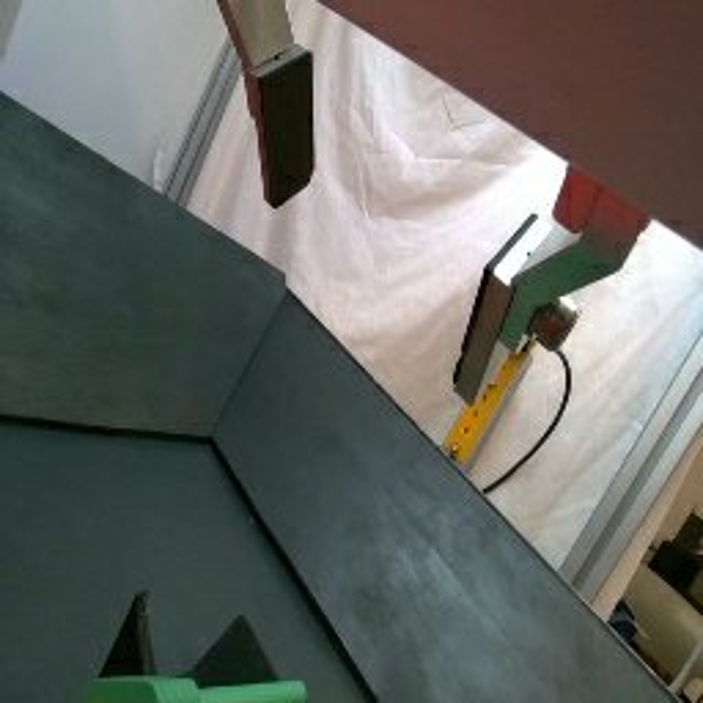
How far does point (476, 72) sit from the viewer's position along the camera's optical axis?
0.084 meters

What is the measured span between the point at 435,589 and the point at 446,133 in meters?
0.521

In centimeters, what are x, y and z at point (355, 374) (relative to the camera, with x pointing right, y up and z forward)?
(1.7, -2.1, 57.6)

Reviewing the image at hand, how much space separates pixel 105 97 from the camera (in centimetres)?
86.5

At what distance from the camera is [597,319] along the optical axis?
0.545 m

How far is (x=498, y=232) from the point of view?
1.995ft

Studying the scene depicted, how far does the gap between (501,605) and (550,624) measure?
0.154 ft

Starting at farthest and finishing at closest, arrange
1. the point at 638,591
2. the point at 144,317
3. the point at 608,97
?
the point at 638,591 → the point at 144,317 → the point at 608,97

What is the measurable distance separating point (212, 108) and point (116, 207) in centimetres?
58.6

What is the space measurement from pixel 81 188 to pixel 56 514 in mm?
234

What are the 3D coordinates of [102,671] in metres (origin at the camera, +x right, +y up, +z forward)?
(-0.132, -0.131, 0.234)

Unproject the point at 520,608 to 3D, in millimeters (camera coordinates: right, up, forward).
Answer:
(173, -186, 417)

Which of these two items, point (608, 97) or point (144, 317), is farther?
point (144, 317)

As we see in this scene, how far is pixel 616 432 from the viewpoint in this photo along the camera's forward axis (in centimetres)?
50.7

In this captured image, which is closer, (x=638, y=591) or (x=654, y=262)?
(x=654, y=262)

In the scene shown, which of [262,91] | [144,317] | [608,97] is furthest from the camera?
[144,317]

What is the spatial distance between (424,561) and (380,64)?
2.098ft

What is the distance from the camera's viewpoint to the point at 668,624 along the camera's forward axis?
1.917 meters

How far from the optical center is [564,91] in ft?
0.240

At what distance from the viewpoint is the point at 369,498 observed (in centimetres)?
47.7

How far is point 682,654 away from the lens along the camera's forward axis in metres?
1.881

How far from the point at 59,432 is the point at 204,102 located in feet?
2.452

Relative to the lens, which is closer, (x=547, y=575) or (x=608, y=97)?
(x=608, y=97)
